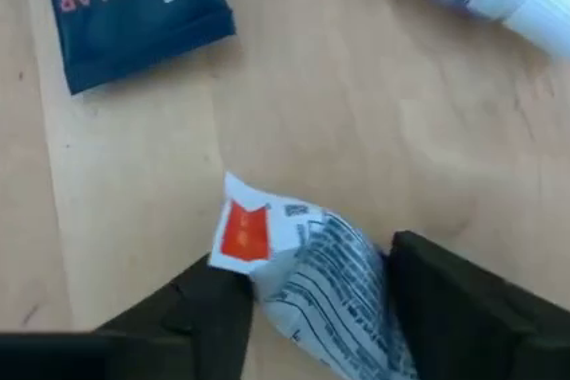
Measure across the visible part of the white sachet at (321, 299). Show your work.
True size ~ 2.4 cm
Edges: (292, 340), (366, 238)
Size in the image = sqrt((366 - 292)**2 + (340 - 238)**2) = 126 px
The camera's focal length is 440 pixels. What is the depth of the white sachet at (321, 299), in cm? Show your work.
Depth = focal length * true size / size in the image = 440 * 2.4 / 126 = 8.4 cm
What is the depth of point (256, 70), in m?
0.091
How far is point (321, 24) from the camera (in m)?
0.089
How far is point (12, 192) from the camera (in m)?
0.096
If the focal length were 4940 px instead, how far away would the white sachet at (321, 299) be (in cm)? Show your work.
Depth = focal length * true size / size in the image = 4940 * 2.4 / 126 = 94.1 cm
